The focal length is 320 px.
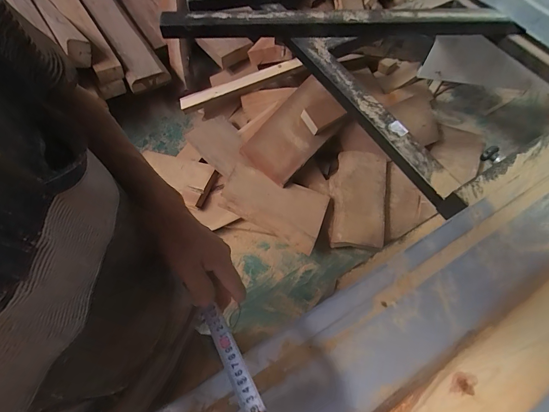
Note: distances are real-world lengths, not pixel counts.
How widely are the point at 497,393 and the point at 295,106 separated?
4.073 feet

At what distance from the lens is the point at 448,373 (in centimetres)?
41.4

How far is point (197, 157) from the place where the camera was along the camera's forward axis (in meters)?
1.521

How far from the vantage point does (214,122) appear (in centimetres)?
156.9

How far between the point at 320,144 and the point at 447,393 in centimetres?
114.9

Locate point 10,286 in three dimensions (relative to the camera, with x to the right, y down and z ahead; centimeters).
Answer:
(-18.7, 5.7, 23.0)

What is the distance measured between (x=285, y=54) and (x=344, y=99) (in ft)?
2.792

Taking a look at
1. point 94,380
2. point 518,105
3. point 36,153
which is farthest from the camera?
point 518,105

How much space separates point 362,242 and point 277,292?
425 millimetres

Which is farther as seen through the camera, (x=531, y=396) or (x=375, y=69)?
(x=375, y=69)

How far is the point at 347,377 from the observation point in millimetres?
464

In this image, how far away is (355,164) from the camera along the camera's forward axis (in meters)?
1.425

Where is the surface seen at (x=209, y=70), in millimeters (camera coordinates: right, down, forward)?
(-365, -763, 1819)

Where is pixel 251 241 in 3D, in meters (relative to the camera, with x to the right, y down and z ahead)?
(-0.104, 0.163, 1.475)

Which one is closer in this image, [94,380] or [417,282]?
[94,380]

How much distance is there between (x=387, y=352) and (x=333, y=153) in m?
1.057

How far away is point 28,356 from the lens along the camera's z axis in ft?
0.817

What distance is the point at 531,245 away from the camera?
55.7cm

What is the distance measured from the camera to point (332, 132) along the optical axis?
1.420 metres

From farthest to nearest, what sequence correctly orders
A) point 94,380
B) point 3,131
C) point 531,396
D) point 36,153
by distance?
point 531,396 > point 94,380 > point 36,153 > point 3,131

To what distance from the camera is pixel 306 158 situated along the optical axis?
1.425 m

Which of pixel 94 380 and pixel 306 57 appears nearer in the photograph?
pixel 94 380

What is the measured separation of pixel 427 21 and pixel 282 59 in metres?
0.841
